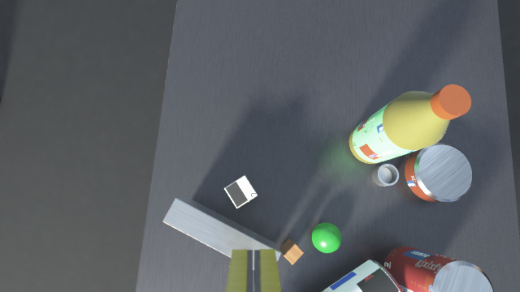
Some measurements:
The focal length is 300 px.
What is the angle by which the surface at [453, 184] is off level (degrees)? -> ~0 degrees
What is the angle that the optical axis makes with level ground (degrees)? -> ~79 degrees
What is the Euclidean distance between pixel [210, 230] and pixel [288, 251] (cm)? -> ~10.4 cm
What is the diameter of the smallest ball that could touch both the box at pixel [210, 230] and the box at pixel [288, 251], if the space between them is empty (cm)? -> ~1.1 cm
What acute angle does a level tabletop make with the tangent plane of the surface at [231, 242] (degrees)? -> ~0 degrees
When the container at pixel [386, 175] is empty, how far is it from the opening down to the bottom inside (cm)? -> ~1.6 cm
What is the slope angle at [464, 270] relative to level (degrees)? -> ~0 degrees
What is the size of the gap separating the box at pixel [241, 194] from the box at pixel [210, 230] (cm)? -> ~2.0 cm
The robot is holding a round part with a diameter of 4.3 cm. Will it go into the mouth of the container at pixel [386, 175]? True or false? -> false
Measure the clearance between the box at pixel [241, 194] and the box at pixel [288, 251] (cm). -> ~7.6 cm
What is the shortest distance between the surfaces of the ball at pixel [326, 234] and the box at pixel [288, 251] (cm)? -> ~2.1 cm
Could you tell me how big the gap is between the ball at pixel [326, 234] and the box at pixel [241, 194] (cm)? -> ~9.2 cm
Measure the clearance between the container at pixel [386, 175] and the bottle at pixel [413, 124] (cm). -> ~0.5 cm
